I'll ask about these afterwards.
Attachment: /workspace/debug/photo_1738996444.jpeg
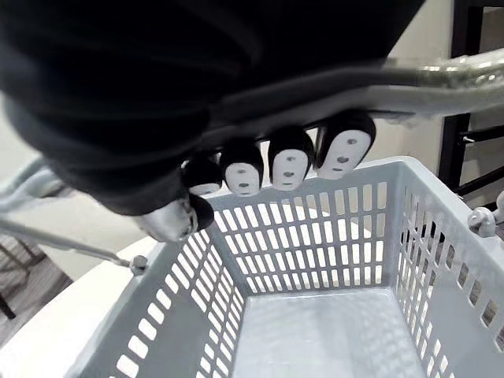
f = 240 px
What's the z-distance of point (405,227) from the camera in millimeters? approximately 258 mm
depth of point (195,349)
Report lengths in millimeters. approximately 251 mm
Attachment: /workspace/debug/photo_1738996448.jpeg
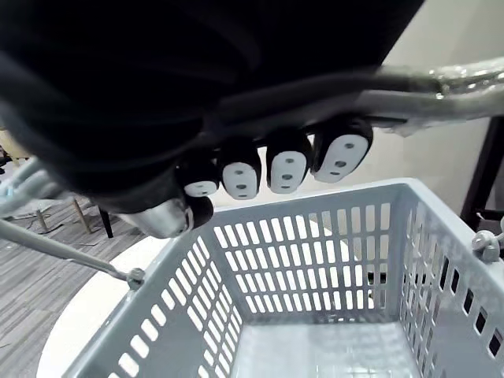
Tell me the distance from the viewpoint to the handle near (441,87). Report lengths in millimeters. approximately 67 mm
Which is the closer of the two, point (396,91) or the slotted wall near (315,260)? point (396,91)
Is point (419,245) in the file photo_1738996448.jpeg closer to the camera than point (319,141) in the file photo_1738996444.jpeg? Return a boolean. false
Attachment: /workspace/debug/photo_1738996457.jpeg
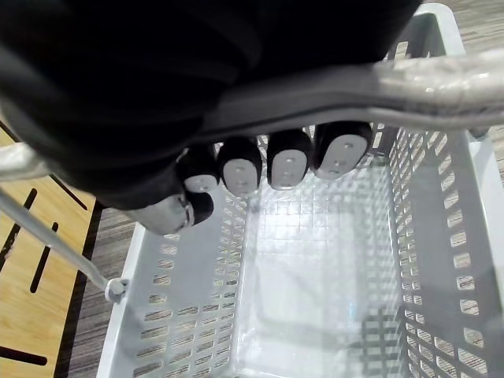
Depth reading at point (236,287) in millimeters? approximately 352 mm
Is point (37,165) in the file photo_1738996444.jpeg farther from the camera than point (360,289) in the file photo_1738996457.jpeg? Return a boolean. false
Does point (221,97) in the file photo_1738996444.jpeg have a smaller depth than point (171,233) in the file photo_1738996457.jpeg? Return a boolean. true
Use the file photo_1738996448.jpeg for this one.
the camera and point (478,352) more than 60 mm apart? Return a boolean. true
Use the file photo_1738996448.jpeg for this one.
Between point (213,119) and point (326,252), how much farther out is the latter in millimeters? approximately 213 mm
